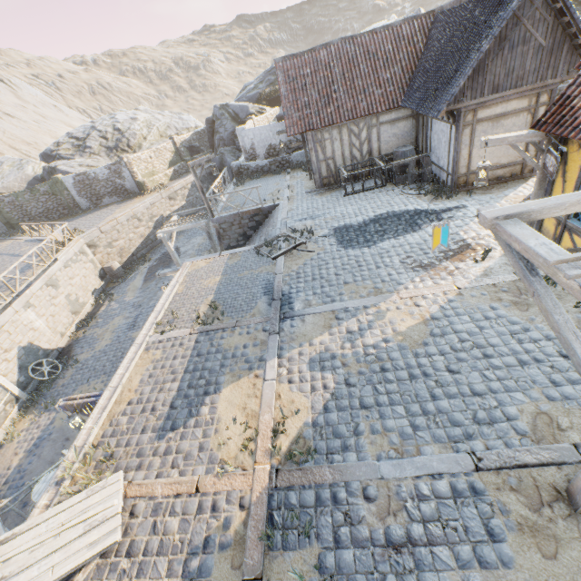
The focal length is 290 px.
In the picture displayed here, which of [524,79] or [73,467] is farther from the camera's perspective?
[524,79]

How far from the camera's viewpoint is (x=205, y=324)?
8.69 m

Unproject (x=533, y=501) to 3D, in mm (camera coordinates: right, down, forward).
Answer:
(3275, 2847, 3918)

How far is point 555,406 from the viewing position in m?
4.76

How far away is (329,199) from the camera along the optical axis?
14.4m

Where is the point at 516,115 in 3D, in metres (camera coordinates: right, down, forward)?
(7.85, -6.06, 10.07)

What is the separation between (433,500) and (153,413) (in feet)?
18.7

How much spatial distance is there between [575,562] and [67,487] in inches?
306

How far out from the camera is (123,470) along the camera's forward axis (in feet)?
18.6

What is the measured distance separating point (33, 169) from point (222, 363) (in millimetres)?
33599

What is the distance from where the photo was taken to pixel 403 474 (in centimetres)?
451

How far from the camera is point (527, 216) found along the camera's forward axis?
423 centimetres

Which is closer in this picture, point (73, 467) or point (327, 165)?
point (73, 467)

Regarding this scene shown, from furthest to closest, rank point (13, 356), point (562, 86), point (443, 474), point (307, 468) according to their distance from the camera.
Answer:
point (562, 86)
point (13, 356)
point (307, 468)
point (443, 474)

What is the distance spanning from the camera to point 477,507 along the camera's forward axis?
13.1 ft

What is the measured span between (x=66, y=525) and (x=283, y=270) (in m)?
7.82

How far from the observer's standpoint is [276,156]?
20.9 metres

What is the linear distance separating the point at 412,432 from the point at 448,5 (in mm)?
16927

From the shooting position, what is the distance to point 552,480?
4.04 meters

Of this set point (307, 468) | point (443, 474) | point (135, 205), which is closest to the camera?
point (443, 474)

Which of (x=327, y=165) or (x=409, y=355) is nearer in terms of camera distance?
(x=409, y=355)

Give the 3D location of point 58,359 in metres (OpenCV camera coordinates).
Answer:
(-11.71, 3.51, 14.66)

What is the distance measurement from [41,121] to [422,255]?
272 ft
